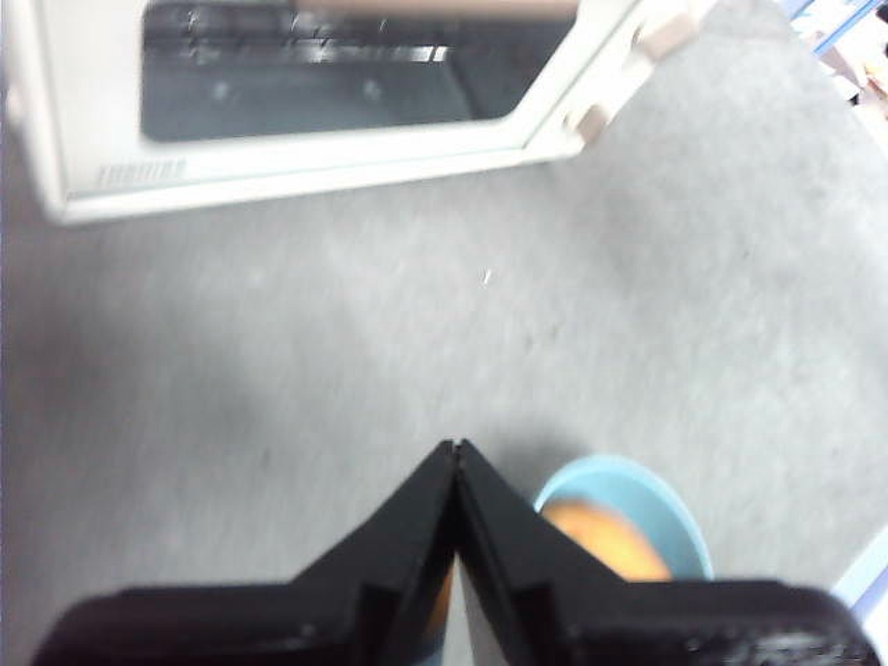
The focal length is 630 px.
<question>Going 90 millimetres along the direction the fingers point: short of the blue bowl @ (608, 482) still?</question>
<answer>Yes.</answer>
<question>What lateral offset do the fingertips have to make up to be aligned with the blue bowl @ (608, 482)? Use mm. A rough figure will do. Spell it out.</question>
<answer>Right by eighty-eight millimetres.</answer>
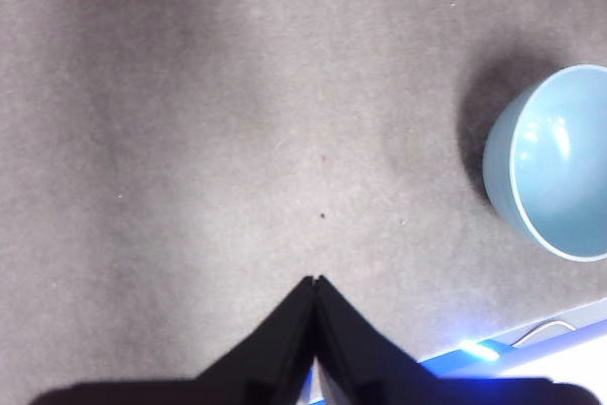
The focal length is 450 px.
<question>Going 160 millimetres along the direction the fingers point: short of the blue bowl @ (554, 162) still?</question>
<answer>Yes.</answer>
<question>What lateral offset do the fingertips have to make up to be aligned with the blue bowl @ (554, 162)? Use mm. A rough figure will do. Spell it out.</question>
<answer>Right by one hundred seventy-five millimetres.</answer>
